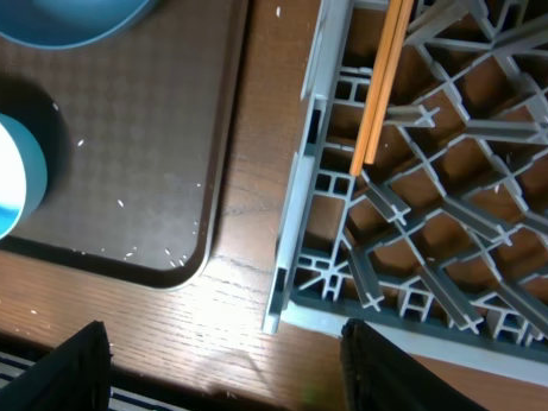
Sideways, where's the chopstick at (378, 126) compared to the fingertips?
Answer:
Roughly 107 millimetres right for the chopstick at (378, 126).
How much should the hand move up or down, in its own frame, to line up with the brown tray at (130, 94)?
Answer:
Move 28 millimetres up.
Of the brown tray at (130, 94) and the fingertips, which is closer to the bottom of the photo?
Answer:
The fingertips are nearer the bottom of the photo than the brown tray at (130, 94).
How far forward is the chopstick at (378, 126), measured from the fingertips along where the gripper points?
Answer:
About 187 millimetres, forward only.
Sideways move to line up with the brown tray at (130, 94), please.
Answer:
For the brown tray: 74 millimetres left.
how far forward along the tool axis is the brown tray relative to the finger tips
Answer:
256 millimetres forward.
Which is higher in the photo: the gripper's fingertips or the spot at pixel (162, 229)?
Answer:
The spot at pixel (162, 229) is higher in the photo.
